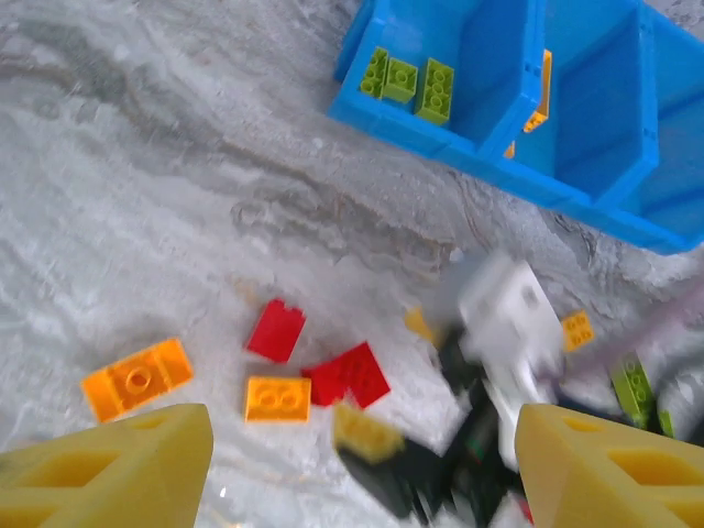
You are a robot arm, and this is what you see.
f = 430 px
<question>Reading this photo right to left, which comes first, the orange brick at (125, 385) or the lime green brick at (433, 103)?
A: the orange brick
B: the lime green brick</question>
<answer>B</answer>
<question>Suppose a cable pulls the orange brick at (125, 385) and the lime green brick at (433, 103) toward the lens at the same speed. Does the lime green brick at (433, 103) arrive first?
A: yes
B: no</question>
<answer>B</answer>
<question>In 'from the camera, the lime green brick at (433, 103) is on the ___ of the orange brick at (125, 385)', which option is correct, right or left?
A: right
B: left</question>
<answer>A</answer>
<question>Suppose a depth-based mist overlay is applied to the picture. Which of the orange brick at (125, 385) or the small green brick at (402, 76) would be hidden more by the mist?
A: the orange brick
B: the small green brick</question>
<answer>B</answer>
